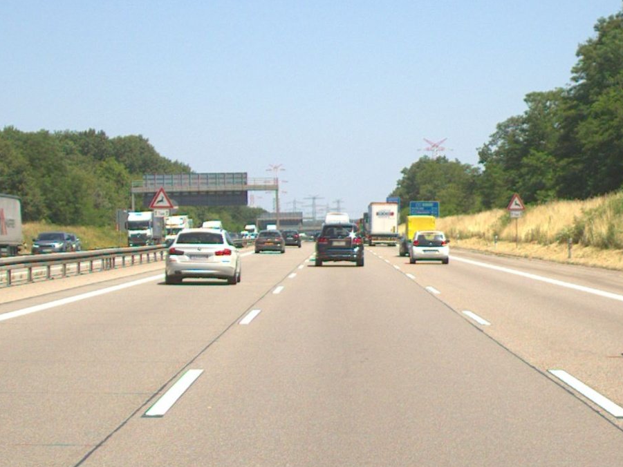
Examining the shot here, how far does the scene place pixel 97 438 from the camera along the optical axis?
1689 cm

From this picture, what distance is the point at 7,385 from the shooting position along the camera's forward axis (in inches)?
860

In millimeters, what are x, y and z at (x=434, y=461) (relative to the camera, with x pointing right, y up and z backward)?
(796, -1463, -15283)

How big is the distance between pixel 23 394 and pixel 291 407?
104 inches

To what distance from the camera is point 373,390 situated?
21477mm

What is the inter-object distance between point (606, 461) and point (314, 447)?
2.14 metres

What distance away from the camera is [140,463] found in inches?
594

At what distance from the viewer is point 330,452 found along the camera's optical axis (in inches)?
623

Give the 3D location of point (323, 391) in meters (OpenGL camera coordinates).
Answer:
(0.11, -1.41, -21.37)

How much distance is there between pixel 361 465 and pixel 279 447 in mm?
1358

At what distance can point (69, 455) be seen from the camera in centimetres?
1556

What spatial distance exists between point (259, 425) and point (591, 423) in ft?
8.54

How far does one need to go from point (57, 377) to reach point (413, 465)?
8662mm

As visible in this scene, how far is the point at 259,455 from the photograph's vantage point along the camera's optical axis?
1563 centimetres

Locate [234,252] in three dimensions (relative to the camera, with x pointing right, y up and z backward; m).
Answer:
(-1.94, -0.47, -59.62)

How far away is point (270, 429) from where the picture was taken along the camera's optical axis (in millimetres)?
17727

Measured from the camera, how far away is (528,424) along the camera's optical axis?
708 inches

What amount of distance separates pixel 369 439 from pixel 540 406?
126 inches
